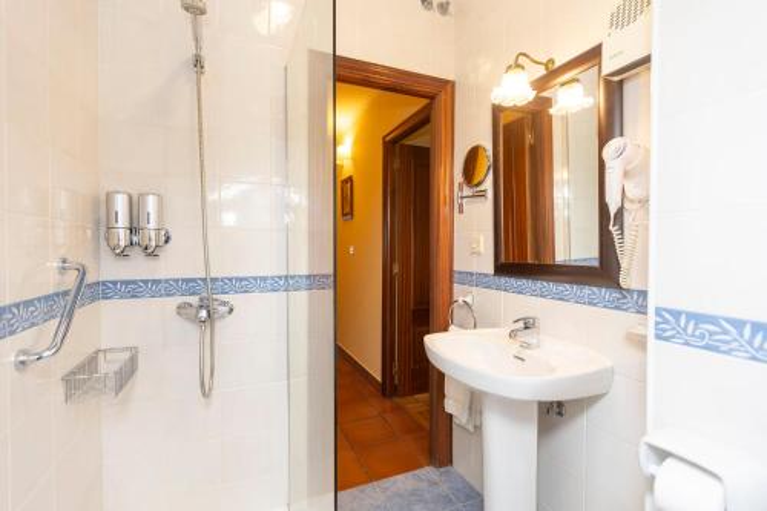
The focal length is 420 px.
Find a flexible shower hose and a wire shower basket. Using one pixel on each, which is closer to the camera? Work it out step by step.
Flexible shower hose: pixel (210, 306), depth ~ 139.9 cm
Wire shower basket: pixel (100, 373), depth ~ 116.6 cm
Compare the depths: 116.6 < 139.9
Closer to the camera: wire shower basket
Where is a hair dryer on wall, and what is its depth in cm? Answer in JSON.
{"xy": [626, 197], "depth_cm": 107.8}
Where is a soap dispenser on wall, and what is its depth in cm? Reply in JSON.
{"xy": [128, 229], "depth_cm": 129.3}
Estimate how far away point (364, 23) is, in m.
1.644
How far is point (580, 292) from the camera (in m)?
1.226
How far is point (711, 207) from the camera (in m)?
0.748
